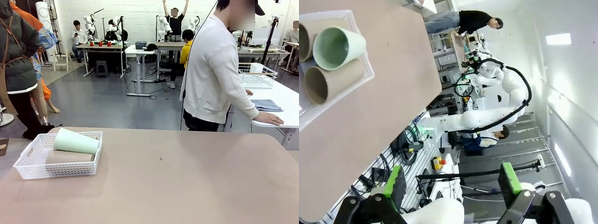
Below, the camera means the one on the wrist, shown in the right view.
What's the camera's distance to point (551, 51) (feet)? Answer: 9.6 feet
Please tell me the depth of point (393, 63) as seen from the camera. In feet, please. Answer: 2.2 feet
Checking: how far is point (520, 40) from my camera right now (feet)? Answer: 13.1 feet
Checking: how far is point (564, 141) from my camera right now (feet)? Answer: 9.6 feet
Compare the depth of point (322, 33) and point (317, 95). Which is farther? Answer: point (317, 95)
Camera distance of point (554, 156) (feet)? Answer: 10.8 feet
